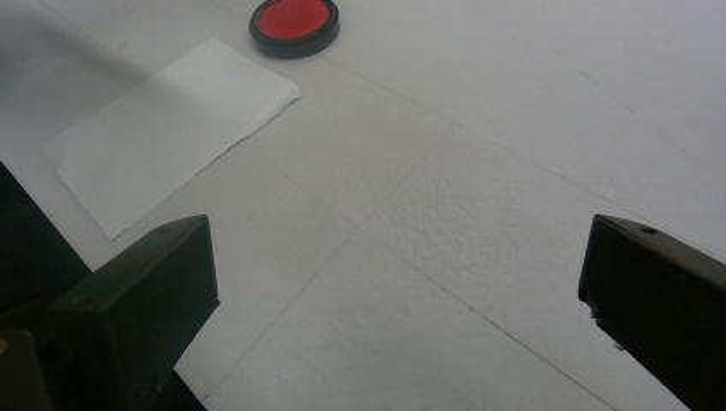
Estimate how far from the lens pixel (x=398, y=141) is.
8.9 in.

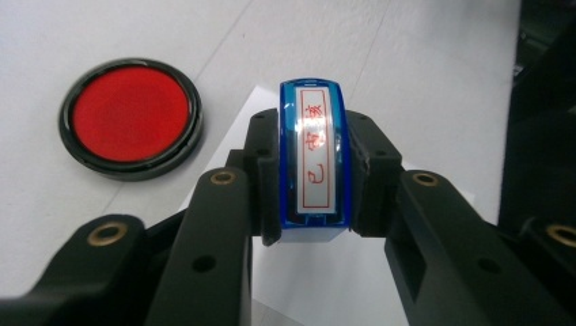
Estimate how far from the lens pixel (x=16, y=107) is.
6.1 in.

